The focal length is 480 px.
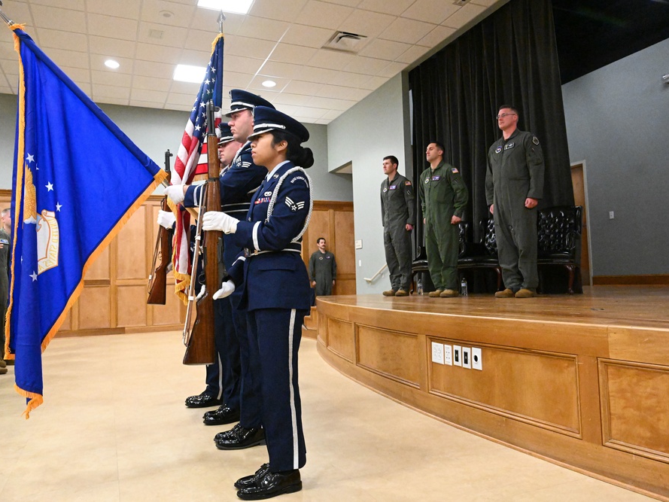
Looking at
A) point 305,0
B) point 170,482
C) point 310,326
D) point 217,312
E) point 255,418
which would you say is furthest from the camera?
point 310,326

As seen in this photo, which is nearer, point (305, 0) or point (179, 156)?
point (179, 156)

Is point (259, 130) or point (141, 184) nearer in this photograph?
point (259, 130)

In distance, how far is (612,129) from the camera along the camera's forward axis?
7.35 m

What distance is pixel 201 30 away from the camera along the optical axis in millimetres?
5369

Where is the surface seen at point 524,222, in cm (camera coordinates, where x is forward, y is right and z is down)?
(378, 148, -22)

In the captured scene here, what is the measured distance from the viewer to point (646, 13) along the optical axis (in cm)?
591

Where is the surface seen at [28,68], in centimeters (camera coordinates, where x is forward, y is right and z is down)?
(182, -119, -71)

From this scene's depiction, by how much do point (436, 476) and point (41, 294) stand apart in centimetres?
157

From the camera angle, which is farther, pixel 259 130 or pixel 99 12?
pixel 99 12

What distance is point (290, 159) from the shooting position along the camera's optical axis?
5.97ft

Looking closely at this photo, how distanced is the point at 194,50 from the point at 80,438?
4.97 metres

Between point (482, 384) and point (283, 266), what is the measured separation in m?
1.12

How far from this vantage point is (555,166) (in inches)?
192

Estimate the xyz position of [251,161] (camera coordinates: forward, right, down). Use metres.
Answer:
(2.09, -0.37, -0.40)

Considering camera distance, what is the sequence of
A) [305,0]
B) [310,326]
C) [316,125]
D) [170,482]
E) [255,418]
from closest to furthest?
[170,482] < [255,418] < [305,0] < [310,326] < [316,125]

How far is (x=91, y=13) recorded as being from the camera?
4.93 meters

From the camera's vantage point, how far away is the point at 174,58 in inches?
237

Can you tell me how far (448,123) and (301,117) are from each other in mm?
3135

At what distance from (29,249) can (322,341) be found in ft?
10.3

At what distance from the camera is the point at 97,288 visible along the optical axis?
734 cm

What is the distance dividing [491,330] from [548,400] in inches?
14.9

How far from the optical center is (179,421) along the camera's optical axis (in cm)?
249
